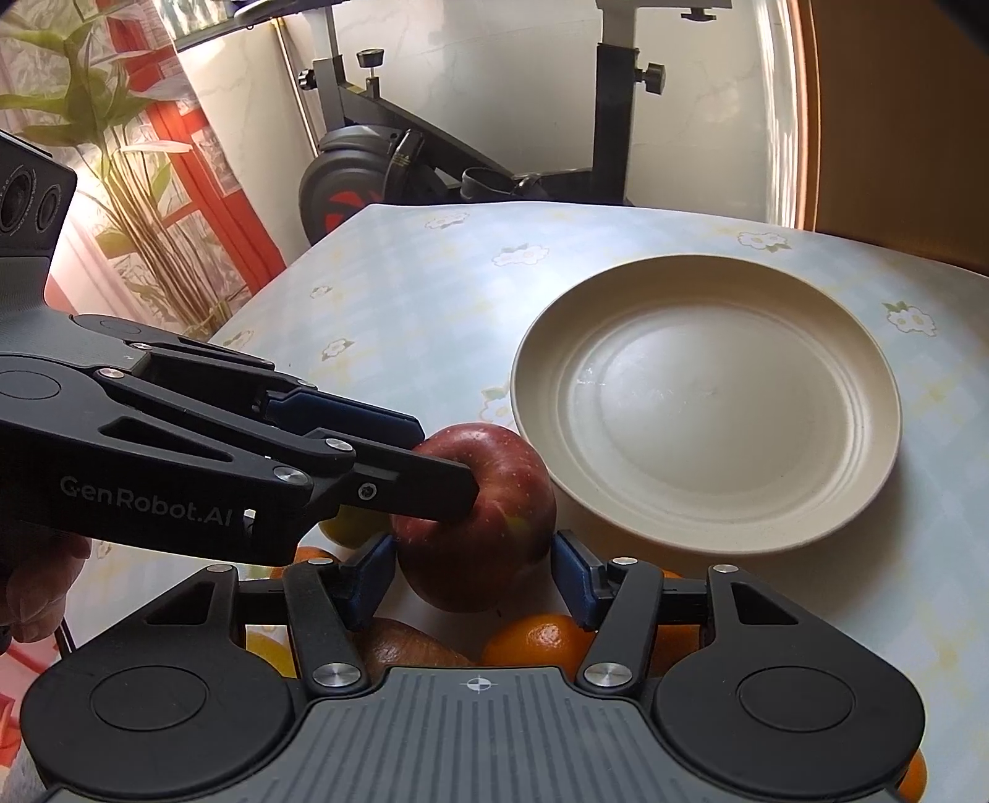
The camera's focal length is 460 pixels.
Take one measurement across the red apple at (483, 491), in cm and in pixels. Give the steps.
Real size ≈ 6.1 cm
Opposite edges: (445, 609), (504, 427)
Size in pixels = √((504 − 445)² + (609 − 427)²) = 191 px
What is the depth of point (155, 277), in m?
0.599
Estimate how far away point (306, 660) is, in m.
0.060
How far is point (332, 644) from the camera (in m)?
0.065
